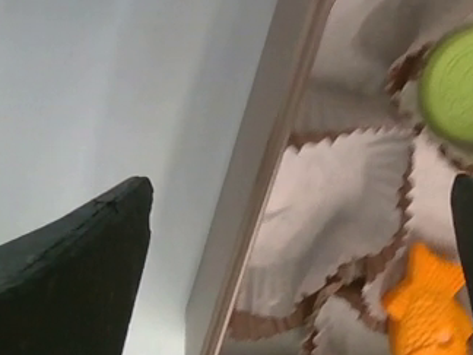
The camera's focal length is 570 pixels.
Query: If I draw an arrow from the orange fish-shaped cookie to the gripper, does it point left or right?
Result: Left
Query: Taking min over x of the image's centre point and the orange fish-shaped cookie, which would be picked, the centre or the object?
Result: The centre
